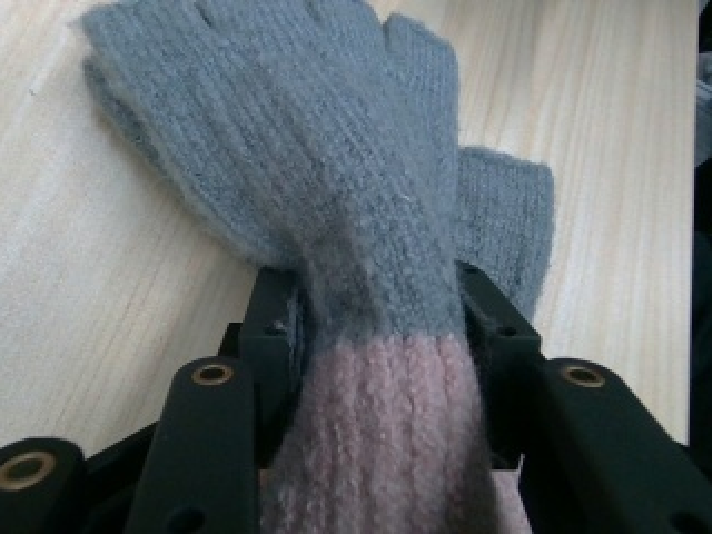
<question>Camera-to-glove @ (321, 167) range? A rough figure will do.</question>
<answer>85 millimetres</answer>
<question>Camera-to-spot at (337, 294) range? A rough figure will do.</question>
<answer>82 millimetres</answer>
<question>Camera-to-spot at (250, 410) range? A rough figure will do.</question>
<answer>62 millimetres</answer>
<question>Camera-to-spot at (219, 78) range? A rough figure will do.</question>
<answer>92 millimetres</answer>
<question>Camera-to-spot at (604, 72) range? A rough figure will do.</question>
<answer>181 millimetres</answer>
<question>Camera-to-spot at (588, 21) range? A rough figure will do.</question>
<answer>187 millimetres</answer>
